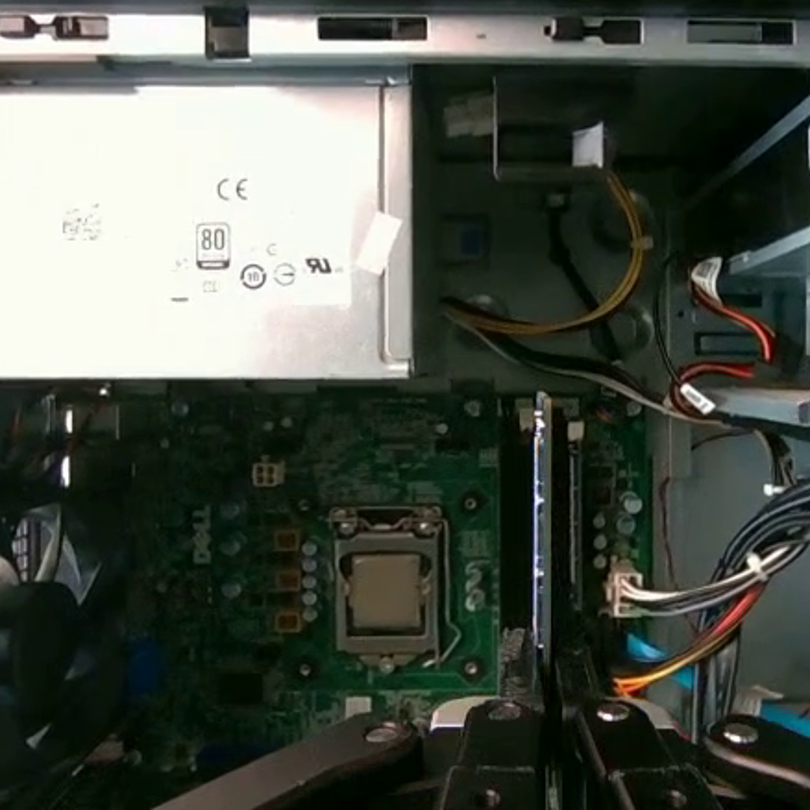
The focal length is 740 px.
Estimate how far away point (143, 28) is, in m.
0.18
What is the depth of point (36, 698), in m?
0.23
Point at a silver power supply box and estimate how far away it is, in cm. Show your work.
Pixel: (161, 232)
Opposite edges: (160, 85), (160, 378)
Size in pixels = 378 - 85 = 293 px
Physical size ≈ 7.5 cm
Depth = focal length × physical size / size in pixels = 740 × 7.5 / 293 = 18.9 cm
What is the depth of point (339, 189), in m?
0.19
